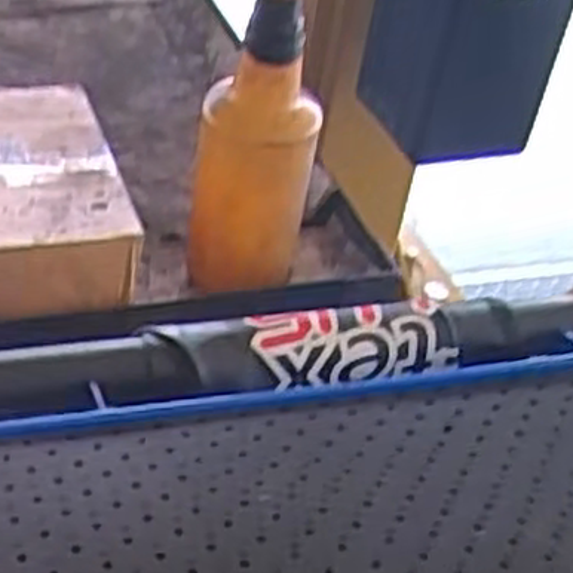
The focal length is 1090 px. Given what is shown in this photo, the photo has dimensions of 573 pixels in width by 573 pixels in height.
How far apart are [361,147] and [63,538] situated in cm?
120.0

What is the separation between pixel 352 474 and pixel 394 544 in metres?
0.046

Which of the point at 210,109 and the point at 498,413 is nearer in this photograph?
the point at 498,413

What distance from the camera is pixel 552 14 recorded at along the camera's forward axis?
128.9 cm

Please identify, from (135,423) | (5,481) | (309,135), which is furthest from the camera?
(309,135)

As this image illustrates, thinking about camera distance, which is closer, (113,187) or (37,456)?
(37,456)

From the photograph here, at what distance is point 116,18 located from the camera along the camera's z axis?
1.220 meters

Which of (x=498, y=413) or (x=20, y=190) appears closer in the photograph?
(x=498, y=413)

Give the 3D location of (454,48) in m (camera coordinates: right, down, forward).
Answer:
(0.202, -0.287, 1.338)

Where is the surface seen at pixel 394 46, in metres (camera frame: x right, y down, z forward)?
(0.138, -0.309, 1.424)

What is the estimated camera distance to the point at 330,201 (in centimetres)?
95.6

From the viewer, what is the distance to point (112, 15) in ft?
4.032

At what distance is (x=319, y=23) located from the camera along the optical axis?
155.8 cm

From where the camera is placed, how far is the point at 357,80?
1517mm

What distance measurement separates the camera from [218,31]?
3.868 feet

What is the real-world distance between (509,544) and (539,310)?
0.244 meters

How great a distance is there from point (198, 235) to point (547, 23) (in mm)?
666

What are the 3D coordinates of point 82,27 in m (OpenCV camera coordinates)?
(-0.228, -0.289, 1.204)

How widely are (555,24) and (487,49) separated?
80 millimetres

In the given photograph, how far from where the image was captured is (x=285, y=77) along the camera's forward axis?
746mm

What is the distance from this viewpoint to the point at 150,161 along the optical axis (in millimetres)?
1026

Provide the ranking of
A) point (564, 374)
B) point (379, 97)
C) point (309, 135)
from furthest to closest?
1. point (379, 97)
2. point (309, 135)
3. point (564, 374)

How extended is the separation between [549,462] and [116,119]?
661 millimetres
